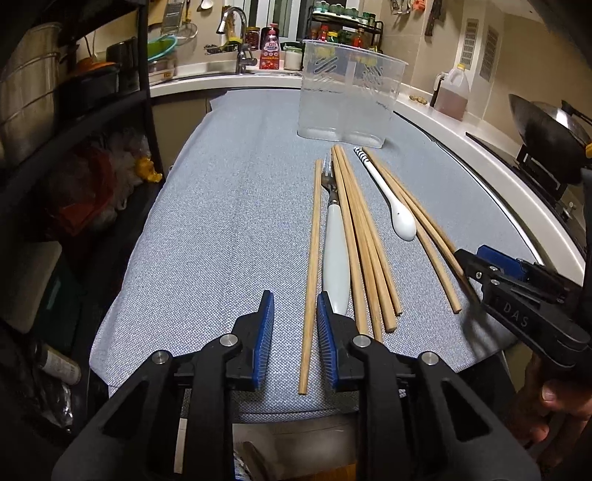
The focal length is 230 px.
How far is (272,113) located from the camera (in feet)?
1.345

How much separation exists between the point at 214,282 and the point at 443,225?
0.727ft

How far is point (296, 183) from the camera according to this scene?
0.732ft

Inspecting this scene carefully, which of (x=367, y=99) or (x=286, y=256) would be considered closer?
(x=286, y=256)

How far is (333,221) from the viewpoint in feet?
0.567

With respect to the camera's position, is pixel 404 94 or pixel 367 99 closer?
pixel 367 99

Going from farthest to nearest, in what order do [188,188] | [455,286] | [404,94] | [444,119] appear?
[404,94] → [444,119] → [188,188] → [455,286]

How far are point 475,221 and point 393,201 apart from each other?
0.437 feet

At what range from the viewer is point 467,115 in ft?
2.224

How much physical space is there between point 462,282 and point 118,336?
0.833 ft

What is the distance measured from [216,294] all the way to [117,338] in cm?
7.2

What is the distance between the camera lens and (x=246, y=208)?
18.8 cm

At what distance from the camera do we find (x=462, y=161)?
1.148 ft

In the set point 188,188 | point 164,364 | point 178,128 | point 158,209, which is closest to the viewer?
point 164,364

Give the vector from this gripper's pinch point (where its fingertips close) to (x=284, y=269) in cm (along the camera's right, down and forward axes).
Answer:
(-0.8, -1.6, 1.7)

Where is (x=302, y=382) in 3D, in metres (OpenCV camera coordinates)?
(0.003, 0.070, 0.097)

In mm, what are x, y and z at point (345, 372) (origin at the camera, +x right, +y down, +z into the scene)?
(16, 42, 63)

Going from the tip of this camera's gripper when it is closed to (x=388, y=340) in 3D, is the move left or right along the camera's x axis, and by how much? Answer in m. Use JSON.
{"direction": "right", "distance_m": 0.055}

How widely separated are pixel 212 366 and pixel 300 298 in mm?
78

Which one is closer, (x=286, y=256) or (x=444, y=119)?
(x=286, y=256)

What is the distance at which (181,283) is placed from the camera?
0.130 meters

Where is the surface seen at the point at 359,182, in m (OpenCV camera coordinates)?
(0.070, -0.065, 0.239)

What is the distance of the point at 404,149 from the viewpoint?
34.9cm

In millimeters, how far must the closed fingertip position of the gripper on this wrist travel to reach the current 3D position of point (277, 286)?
15

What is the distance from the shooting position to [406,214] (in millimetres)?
187

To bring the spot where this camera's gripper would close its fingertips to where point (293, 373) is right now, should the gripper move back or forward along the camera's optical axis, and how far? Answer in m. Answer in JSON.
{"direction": "back", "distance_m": 0.030}

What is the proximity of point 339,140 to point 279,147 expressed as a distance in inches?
4.14
